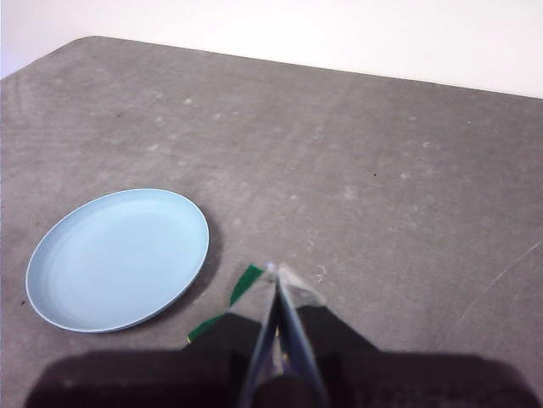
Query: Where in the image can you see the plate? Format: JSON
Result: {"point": [120, 257]}
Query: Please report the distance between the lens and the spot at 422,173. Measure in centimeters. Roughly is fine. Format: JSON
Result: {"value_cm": 54}
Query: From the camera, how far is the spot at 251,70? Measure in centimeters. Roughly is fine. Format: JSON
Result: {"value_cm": 79}
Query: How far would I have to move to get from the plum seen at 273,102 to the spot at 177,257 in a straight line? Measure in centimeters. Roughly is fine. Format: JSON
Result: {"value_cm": null}
